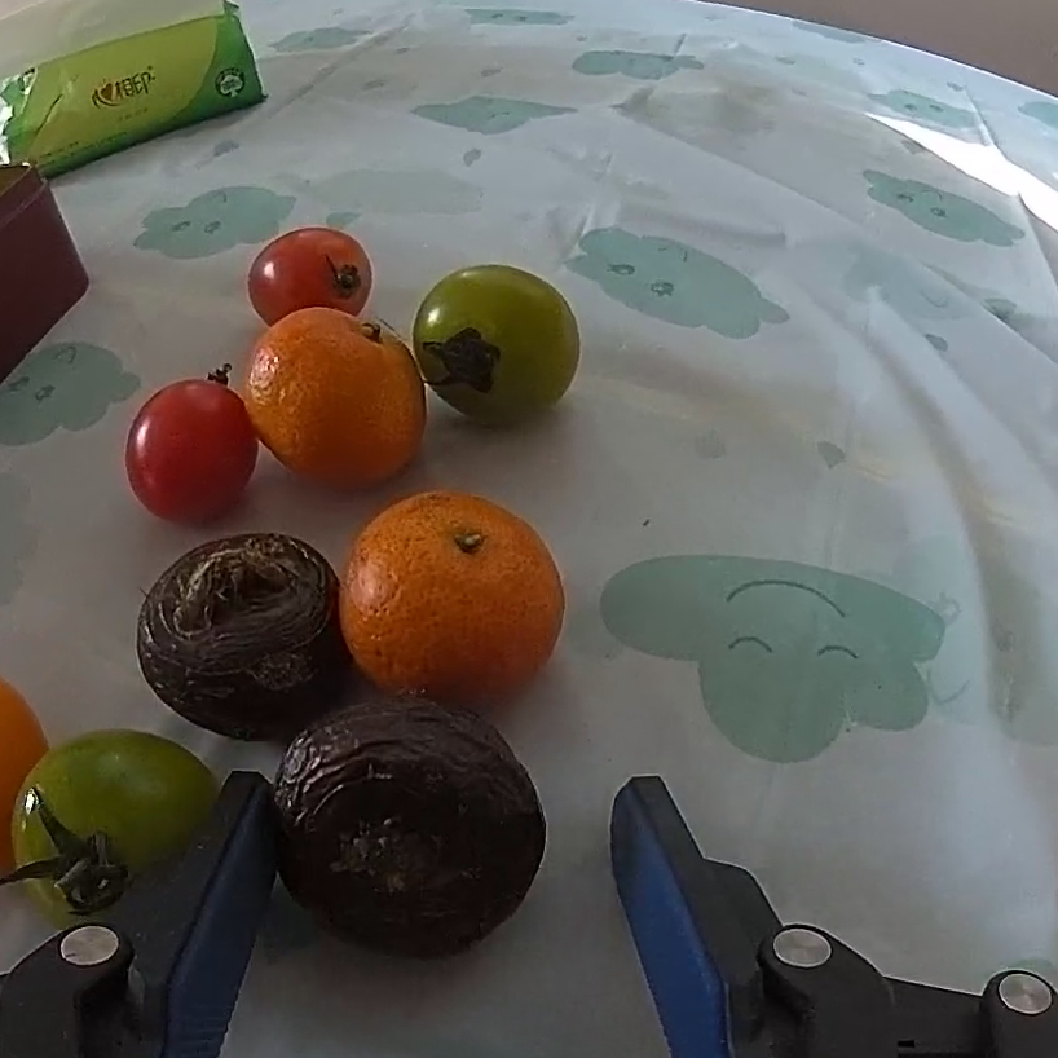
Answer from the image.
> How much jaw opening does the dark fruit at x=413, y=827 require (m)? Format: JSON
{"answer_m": 0.036}
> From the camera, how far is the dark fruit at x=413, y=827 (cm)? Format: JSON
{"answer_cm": 10.0}
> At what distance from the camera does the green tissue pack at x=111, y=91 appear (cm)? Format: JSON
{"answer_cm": 30.1}
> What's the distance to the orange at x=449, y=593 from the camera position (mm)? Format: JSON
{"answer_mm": 123}
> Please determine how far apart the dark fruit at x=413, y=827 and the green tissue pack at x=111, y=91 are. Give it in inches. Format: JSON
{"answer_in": 14.5}
